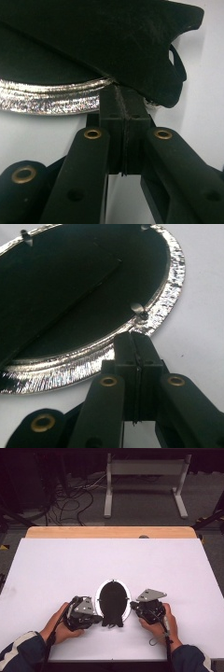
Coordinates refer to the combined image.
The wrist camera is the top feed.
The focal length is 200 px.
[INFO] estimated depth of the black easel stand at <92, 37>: 11.3 centimeters
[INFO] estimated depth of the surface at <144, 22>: 12.2 centimeters
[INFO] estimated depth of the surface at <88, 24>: 11.9 centimeters
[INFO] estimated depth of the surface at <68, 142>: 10.1 centimeters
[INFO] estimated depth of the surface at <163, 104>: 10.2 centimeters
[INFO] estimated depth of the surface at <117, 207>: 9.6 centimeters
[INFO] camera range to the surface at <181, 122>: 11.5 centimeters
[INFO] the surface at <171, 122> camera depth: 10.8 centimeters
